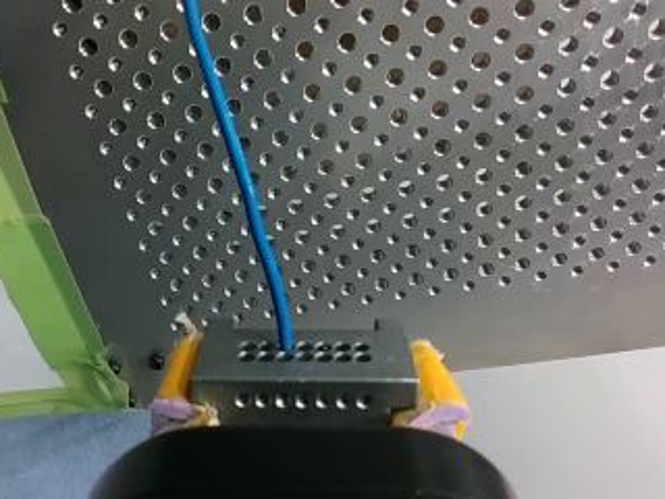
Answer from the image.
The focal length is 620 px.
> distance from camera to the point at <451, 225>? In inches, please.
13.8 in
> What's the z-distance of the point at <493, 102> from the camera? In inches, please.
12.4 in
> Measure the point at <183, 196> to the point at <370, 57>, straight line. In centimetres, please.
12.3 cm
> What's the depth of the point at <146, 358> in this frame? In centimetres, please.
40.0 cm
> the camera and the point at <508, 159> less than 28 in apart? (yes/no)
yes
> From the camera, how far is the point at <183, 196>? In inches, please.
13.3 in
